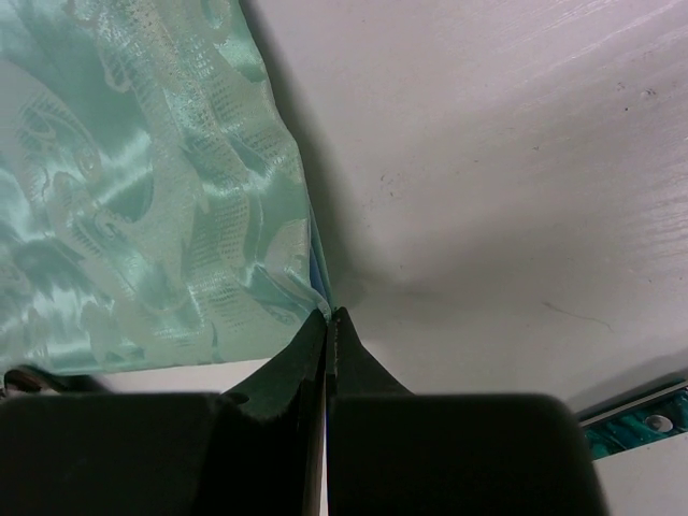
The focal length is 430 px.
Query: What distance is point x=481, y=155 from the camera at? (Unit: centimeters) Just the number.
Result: 12.1
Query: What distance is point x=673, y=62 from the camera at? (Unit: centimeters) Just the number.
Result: 9.4
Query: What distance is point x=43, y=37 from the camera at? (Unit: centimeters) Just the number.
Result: 16.4
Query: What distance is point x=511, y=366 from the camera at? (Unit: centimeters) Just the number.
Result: 15.1
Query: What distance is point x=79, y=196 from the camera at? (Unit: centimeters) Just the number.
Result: 20.8
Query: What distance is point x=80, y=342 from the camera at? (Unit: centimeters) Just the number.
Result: 28.1
